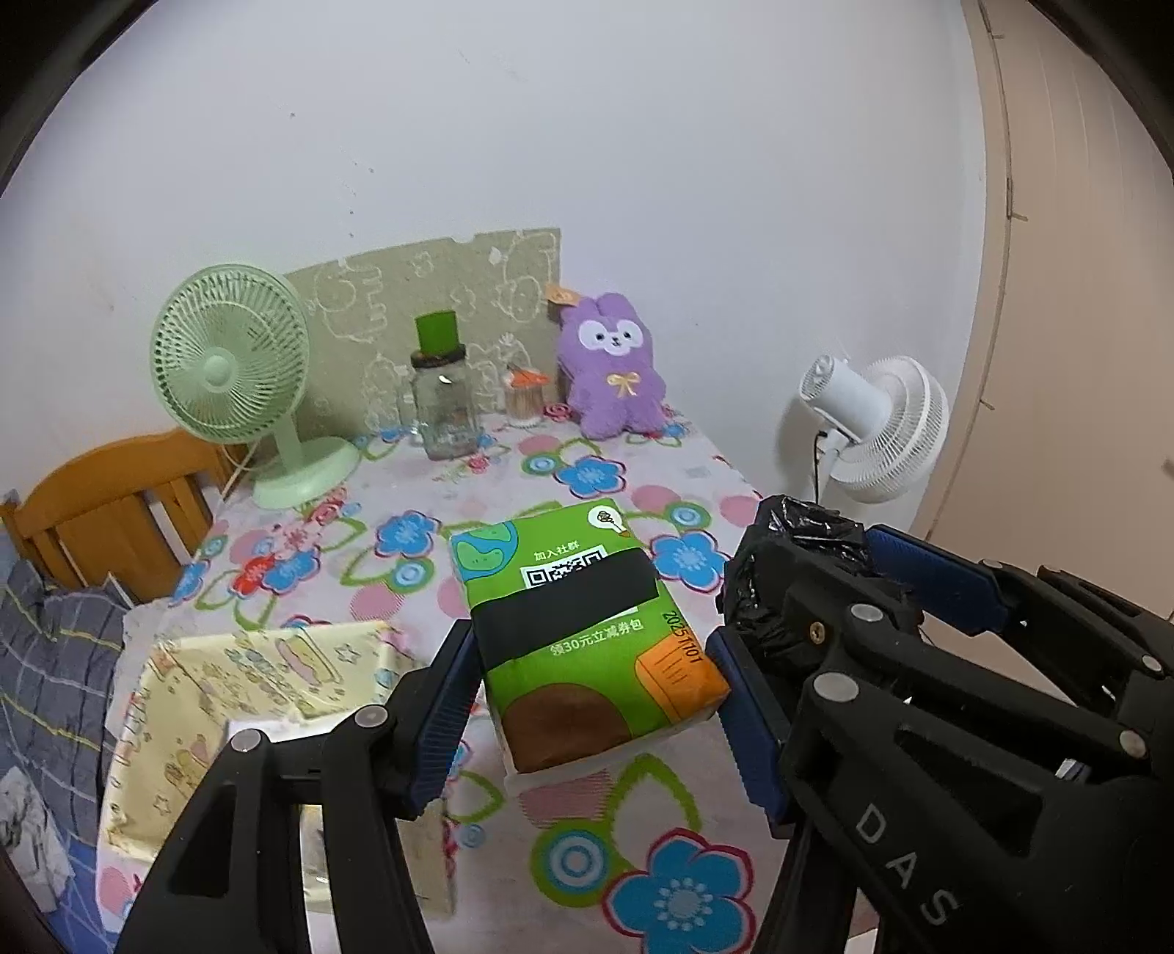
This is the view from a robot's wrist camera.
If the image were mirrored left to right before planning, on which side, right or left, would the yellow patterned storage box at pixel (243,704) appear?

right

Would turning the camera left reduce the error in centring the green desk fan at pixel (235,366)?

yes

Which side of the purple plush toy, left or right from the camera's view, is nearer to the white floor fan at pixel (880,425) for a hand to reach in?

right

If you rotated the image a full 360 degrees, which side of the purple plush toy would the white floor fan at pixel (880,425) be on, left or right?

right

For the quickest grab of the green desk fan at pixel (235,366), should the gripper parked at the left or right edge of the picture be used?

left

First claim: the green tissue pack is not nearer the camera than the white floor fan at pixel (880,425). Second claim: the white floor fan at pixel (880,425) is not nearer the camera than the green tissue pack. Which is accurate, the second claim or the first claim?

the second claim

